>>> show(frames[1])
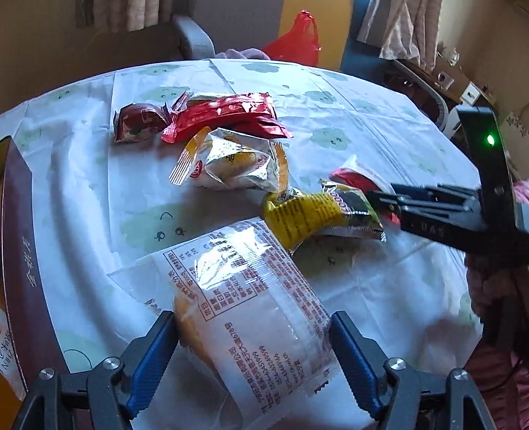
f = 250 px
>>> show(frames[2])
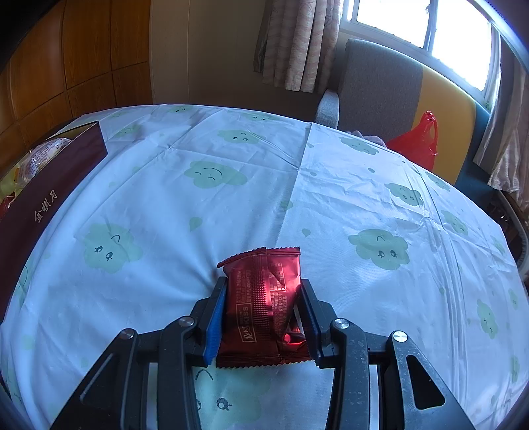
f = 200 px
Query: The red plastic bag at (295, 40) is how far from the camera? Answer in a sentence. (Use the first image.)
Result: From the look of it, the red plastic bag at (295, 40) is 612 mm from the camera.
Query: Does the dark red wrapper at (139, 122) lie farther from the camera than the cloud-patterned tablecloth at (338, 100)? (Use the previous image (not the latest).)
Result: No.
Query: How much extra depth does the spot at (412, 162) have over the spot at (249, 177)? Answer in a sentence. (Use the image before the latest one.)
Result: Relative to the spot at (249, 177), the spot at (412, 162) is further back by 153 mm.
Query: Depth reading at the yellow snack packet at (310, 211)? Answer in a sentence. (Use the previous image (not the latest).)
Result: The yellow snack packet at (310, 211) appears at a camera distance of 171 mm.
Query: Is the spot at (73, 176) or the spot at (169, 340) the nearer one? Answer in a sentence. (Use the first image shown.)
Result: Depth-wise, of the spot at (73, 176) and the spot at (169, 340), the nearer is the spot at (169, 340).
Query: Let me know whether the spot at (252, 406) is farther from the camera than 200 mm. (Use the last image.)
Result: No.
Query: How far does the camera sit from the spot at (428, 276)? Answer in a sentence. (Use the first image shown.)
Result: The distance from the camera to the spot at (428, 276) comes out to 206 mm.
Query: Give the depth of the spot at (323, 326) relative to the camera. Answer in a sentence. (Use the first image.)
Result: The range from the camera to the spot at (323, 326) is 107 mm.
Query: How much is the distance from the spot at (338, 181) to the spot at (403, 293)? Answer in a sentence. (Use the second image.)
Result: The vector from the spot at (338, 181) to the spot at (403, 293) has a length of 138 mm.
